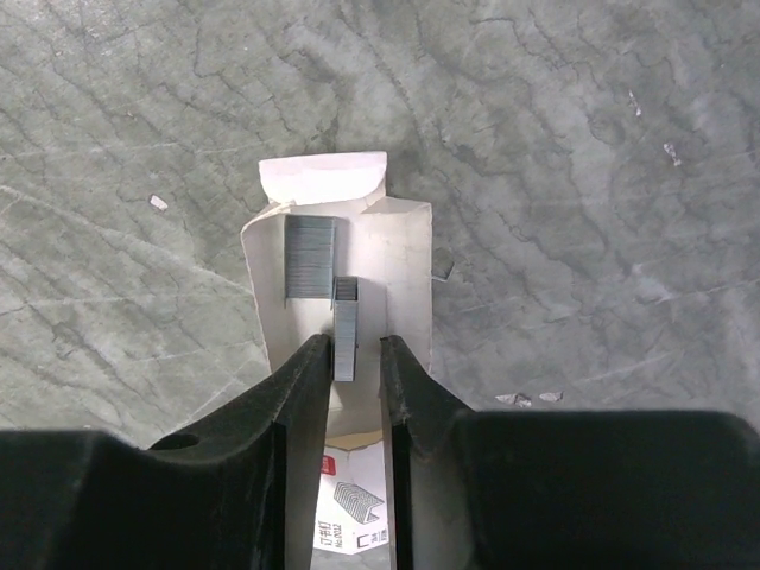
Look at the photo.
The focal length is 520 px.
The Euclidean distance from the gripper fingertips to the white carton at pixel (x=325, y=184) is 1.9 in.
